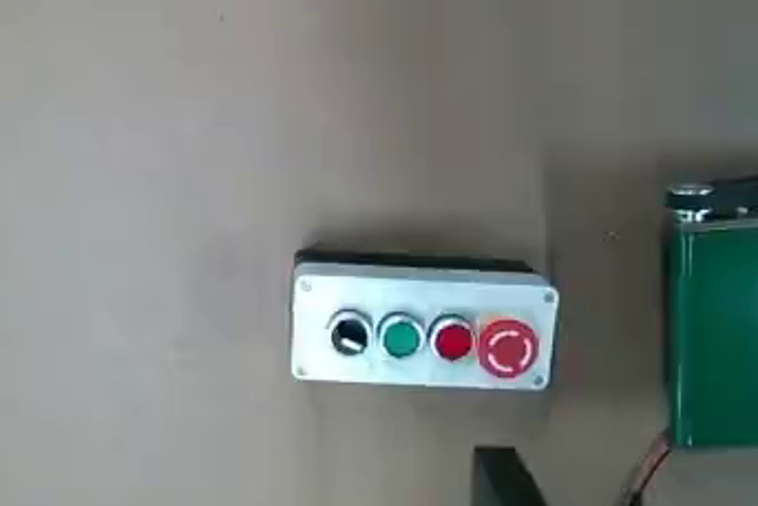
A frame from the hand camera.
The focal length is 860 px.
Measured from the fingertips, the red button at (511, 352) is 0.417 metres away.
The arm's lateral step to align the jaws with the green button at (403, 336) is 0.086 metres right.
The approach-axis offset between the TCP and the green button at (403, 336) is 0.383 metres.
